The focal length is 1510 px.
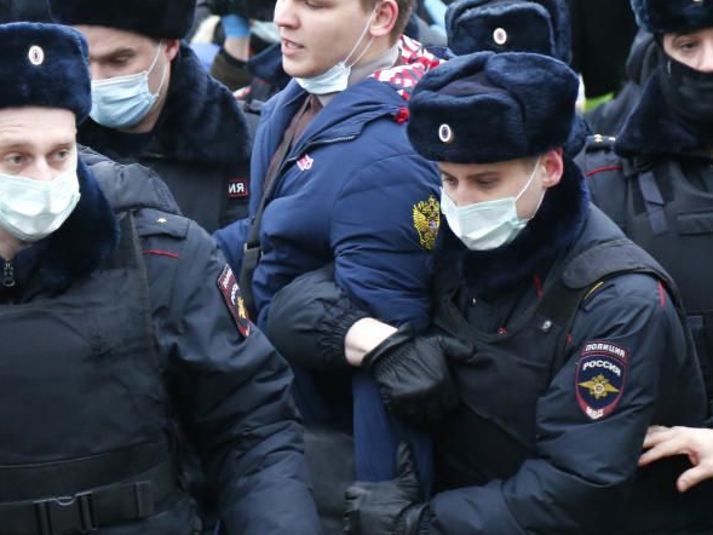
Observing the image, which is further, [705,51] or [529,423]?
[705,51]

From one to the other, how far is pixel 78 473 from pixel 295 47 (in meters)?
1.48

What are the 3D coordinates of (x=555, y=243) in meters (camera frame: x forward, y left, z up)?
(3.54, -0.47, 0.06)

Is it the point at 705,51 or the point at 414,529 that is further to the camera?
the point at 705,51

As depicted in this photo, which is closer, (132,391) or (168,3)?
(132,391)

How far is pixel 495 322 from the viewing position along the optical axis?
3.62 metres

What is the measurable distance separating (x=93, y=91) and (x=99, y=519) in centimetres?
190

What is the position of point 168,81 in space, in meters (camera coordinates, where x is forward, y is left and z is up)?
(5.06, 0.63, 0.62)

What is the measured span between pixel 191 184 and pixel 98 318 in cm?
164

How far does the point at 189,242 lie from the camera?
3.64 m

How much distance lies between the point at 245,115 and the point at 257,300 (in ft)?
3.73

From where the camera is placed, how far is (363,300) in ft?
12.7

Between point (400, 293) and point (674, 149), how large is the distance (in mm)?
1147

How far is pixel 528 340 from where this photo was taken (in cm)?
354

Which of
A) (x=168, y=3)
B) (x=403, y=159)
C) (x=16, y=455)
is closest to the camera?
(x=16, y=455)

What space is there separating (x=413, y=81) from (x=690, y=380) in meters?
1.21

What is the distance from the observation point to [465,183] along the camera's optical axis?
3.58m

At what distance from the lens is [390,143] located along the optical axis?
4.07 metres

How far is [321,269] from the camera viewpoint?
4.06m

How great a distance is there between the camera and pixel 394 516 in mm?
3589

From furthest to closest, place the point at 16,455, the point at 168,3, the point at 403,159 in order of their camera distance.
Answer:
the point at 168,3
the point at 403,159
the point at 16,455

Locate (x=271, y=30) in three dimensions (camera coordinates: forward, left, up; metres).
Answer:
(6.32, 0.35, 0.99)

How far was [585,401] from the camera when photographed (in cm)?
340
